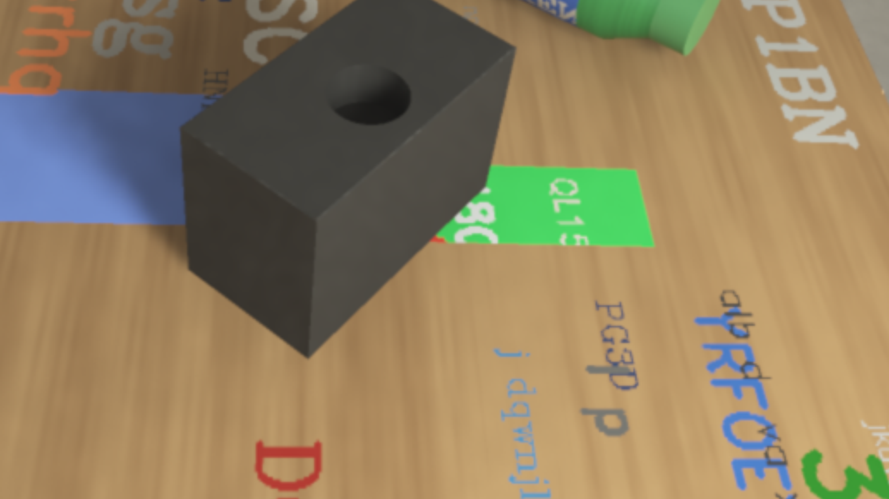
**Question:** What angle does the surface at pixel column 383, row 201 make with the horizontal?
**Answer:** 90°.

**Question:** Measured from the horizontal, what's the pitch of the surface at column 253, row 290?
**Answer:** 90°.

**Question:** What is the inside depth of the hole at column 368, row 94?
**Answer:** 1.4cm.

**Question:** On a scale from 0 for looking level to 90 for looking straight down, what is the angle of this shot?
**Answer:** 51°.

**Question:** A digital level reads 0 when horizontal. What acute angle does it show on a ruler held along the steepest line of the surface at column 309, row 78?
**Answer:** 0°.

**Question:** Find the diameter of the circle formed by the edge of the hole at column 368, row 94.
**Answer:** 2.2cm.

